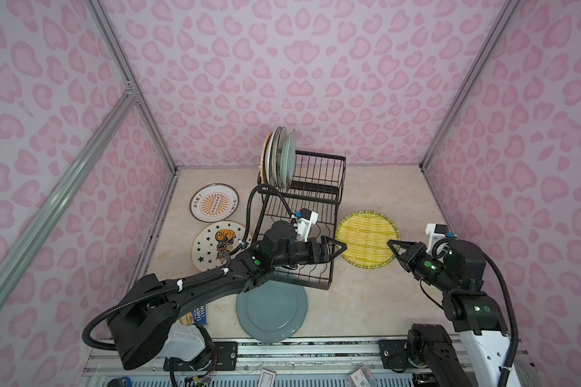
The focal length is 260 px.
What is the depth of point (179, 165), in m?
1.26
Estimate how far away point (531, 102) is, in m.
0.73
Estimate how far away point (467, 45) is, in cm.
86.6
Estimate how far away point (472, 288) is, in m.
0.54
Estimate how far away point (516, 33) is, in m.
0.78
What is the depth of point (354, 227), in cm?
78.7
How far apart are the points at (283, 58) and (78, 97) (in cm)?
61.8
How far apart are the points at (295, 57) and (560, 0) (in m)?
0.69
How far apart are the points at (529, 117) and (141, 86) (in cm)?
123.9
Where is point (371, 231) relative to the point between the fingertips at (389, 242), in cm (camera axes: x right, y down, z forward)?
-3.6, -2.4, 4.0
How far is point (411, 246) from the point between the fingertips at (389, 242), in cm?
7.2
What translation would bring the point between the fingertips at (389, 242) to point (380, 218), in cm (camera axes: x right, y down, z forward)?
-1.0, -6.1, 4.0
